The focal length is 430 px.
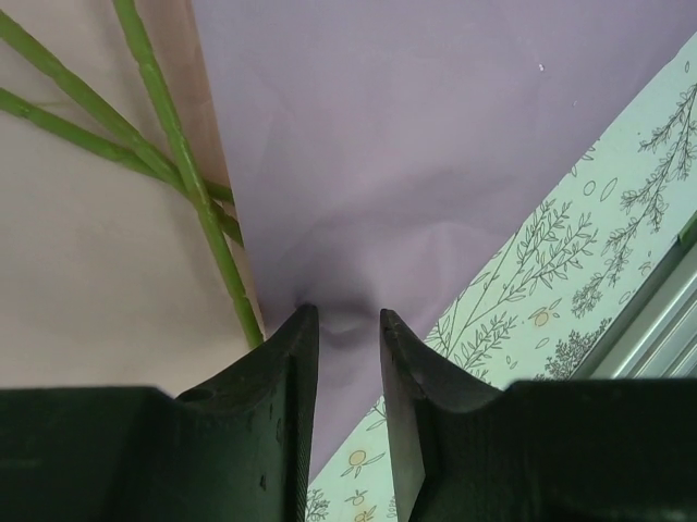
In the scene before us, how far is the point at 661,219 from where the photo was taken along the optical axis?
0.662ft

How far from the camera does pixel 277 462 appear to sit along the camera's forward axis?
0.227ft

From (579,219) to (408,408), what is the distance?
0.496 ft

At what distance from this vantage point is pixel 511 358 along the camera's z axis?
203 millimetres

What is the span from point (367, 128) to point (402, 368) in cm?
8.1

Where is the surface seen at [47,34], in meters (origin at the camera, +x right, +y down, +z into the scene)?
(-0.074, -0.057, 0.105)

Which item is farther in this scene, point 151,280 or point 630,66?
point 630,66

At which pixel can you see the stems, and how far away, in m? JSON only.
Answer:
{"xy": [186, 175], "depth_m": 0.124}

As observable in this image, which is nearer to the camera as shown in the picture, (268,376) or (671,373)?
(268,376)

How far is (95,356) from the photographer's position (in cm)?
13.8

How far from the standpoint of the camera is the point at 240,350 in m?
0.154

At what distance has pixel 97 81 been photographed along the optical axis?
0.366ft

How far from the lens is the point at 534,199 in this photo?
0.171 m

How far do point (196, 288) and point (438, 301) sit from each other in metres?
0.093

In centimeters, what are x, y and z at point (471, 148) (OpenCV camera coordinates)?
(4.5, -4.1, 15.2)

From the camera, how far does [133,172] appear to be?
122 mm

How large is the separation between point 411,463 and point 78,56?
123 millimetres

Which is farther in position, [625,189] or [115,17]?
[625,189]
